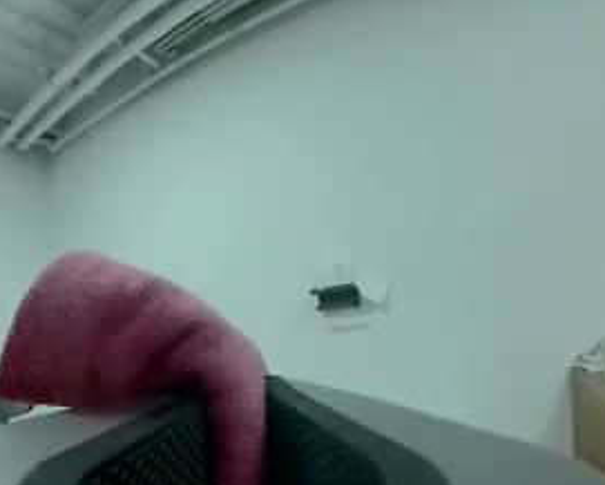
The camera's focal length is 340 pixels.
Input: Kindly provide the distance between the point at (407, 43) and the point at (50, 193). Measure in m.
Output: I get 2.7m.
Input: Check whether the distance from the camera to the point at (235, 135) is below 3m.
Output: yes
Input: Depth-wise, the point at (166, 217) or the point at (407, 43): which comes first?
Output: The point at (407, 43) sits closer.
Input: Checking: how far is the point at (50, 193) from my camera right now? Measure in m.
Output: That's 2.2m.
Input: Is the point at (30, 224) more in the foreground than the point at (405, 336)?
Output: no
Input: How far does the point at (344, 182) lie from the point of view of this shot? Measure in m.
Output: The camera is 1.4m from the point at (344, 182).
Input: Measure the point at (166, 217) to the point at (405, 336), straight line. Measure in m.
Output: It comes to 1.3m.
